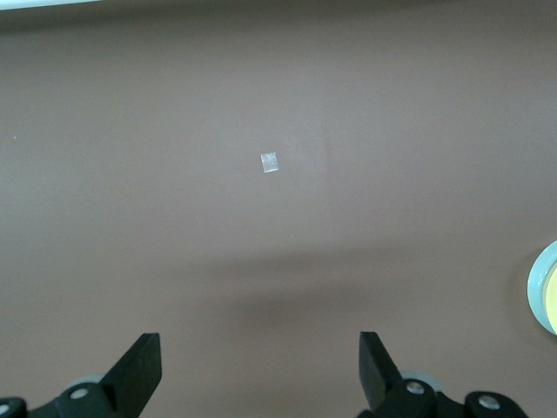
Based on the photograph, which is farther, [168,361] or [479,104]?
[168,361]

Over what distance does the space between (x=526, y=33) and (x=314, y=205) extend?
0.43 m

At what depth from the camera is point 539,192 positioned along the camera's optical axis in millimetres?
541

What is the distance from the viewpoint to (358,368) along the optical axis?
563 mm

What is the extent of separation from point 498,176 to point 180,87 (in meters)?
0.53

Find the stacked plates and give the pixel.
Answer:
(547, 288)

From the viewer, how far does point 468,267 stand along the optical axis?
1.805ft

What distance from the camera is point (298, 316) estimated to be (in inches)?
22.07

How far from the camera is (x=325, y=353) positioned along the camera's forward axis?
0.56 metres

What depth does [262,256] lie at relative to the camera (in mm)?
556

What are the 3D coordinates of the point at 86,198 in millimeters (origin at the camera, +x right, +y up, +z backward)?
(-324, 24, -558)

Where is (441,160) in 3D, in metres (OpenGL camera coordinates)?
(0.259, 0.084, -0.542)

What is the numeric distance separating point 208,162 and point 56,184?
25.9cm

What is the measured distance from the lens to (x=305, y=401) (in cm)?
56.8

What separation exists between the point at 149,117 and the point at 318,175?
0.29 metres

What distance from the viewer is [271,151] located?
0.55 m

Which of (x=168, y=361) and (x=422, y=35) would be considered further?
(x=168, y=361)
